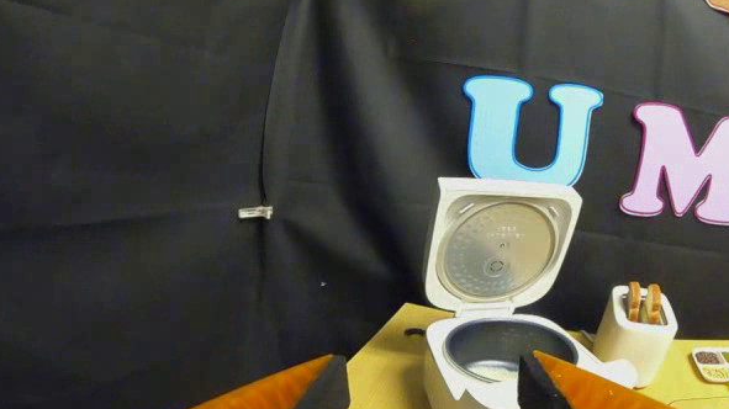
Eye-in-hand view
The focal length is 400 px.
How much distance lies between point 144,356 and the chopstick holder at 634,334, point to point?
98.4 cm
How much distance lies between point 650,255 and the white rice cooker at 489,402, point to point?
66.7 cm
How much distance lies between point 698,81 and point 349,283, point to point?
107.9 cm
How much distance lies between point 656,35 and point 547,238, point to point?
66.1 cm
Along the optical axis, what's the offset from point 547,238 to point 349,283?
47.4 cm
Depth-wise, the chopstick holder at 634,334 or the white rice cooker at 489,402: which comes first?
the white rice cooker
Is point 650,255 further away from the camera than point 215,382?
no
